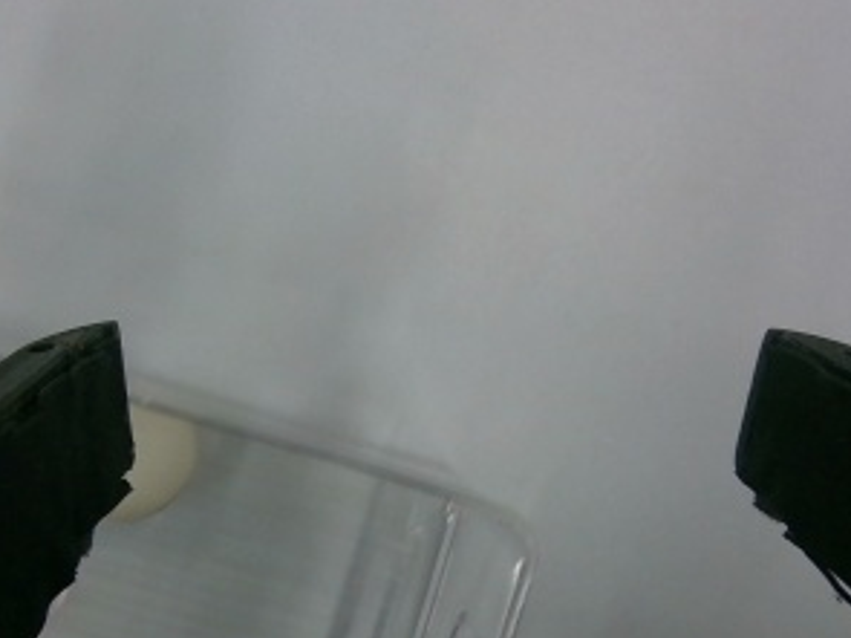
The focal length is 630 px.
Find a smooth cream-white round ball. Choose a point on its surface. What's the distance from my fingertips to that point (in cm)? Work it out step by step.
Where the fingertips would meet: pixel (428, 368), depth ≈ 11.4 cm
Smooth cream-white round ball: pixel (165, 434), depth ≈ 21.2 cm
Forward = object depth - fingertip depth = 21.2 - 11.4 = 9.8 cm
Right of the fingertips ≈ -8.1 cm
Down from the fingertips ≈ 2.9 cm
Distance = √(forward² + right² + down²) = √(9.8² + (-8.1)² + 2.9²) = 13.0 cm
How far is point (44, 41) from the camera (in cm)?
21.4
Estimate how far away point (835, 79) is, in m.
0.23
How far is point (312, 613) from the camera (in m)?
0.21
